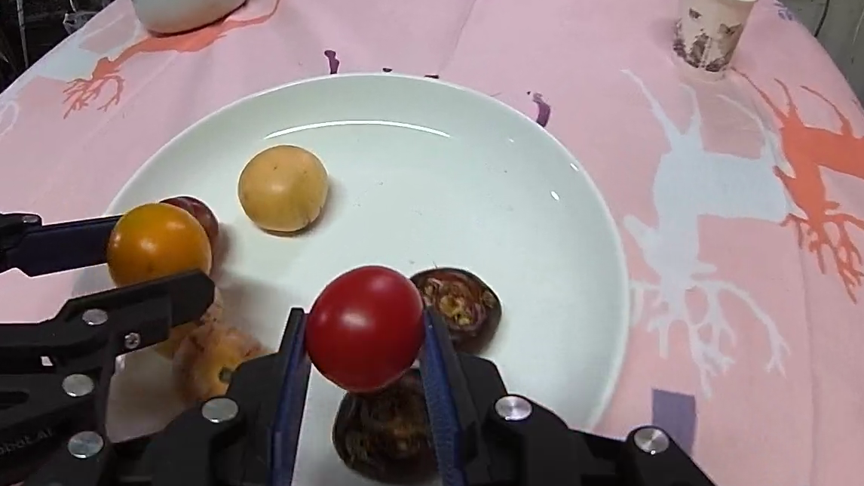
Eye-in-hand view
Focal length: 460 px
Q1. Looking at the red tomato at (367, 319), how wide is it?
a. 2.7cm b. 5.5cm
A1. a

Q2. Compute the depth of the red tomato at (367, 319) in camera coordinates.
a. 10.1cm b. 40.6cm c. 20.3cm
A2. a

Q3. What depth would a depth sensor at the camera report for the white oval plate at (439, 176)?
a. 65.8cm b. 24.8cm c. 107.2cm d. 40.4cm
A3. b

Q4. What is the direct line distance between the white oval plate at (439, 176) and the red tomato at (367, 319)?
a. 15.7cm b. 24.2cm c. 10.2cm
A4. a

